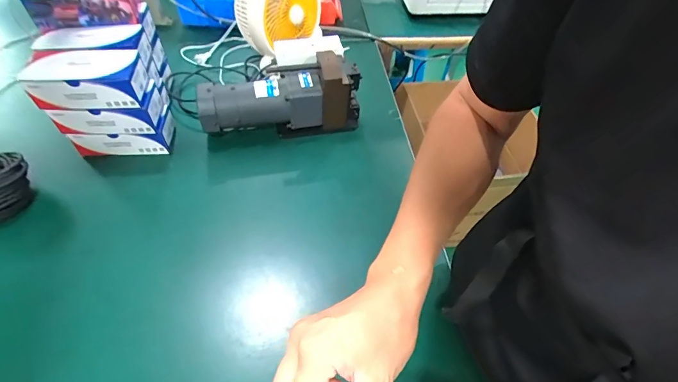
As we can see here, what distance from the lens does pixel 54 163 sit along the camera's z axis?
0.716 m

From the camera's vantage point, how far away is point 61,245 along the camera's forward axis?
64.8 centimetres

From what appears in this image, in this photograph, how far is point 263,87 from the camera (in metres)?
0.743

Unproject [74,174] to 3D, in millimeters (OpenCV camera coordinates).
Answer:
(-492, -32, 702)

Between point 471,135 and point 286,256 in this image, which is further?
point 286,256

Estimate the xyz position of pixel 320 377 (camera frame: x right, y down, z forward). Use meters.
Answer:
(-0.013, 0.130, 0.263)

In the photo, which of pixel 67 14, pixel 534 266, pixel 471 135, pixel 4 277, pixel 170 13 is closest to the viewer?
pixel 534 266

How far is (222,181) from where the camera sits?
711 millimetres

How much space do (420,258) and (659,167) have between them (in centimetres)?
17.0

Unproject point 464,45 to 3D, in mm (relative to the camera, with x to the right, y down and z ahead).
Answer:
(368, -426, 1104)

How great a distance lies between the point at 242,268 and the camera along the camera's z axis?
66.4cm

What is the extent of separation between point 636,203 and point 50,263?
30.65 inches

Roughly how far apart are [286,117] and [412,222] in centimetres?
47.7

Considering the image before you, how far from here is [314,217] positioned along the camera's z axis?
28.32 inches

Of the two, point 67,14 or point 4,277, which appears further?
point 67,14

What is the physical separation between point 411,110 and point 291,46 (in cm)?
53.7

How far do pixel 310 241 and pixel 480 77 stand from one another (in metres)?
0.438

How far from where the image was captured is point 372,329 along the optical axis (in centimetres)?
27.9

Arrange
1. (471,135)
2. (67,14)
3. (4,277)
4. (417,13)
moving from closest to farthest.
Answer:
(471,135) < (4,277) < (67,14) < (417,13)

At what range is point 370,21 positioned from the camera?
1068 millimetres

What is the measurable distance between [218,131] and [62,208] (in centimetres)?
30.5

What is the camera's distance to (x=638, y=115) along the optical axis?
21.6 cm

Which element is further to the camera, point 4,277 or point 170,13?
point 170,13
